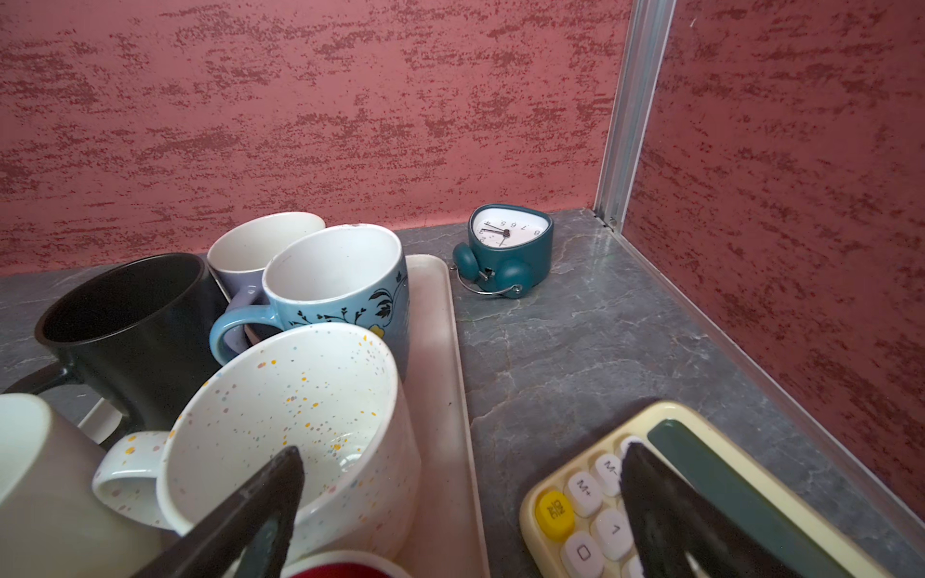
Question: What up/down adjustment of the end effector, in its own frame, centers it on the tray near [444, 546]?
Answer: 0.103 meters down

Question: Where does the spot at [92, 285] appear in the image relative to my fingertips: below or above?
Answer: above

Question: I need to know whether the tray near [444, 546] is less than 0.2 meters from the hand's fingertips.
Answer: yep

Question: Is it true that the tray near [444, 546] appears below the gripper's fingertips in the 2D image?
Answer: yep

